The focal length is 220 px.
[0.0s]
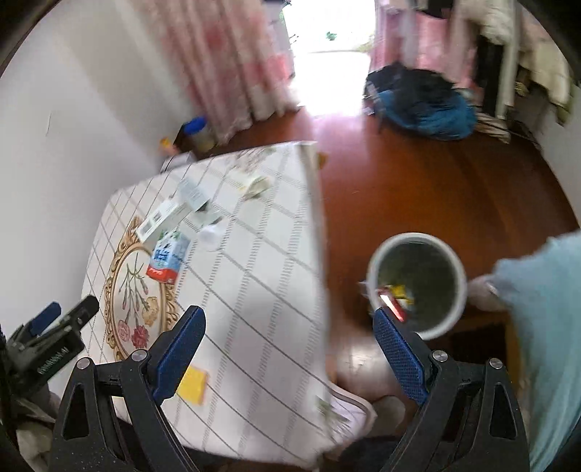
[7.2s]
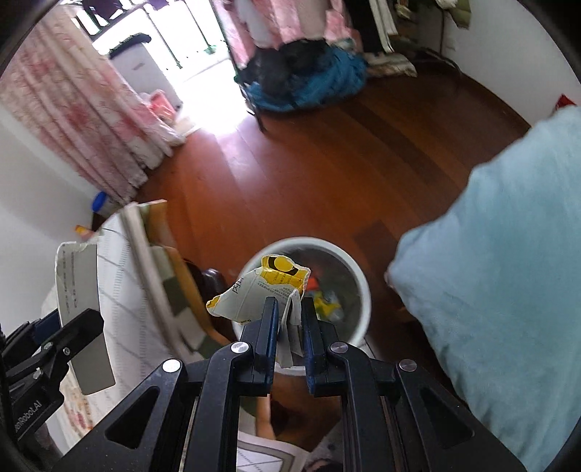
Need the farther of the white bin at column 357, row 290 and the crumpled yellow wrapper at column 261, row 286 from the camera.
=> The white bin, by depth.
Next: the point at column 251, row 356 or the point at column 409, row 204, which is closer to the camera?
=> That's the point at column 251, row 356.
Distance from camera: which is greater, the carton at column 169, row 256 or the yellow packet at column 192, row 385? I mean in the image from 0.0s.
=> I think the carton.
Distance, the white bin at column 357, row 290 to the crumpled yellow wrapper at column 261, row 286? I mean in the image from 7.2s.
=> About 29.3 cm.
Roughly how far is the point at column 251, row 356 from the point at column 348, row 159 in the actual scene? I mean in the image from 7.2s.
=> 83.0 cm
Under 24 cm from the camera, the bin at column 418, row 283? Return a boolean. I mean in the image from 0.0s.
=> false
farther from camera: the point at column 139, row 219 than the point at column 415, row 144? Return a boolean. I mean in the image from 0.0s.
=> false
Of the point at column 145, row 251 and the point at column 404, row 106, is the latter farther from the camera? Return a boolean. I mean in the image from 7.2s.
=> true
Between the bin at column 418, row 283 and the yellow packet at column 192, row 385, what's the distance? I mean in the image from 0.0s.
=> About 62.0 cm apart.
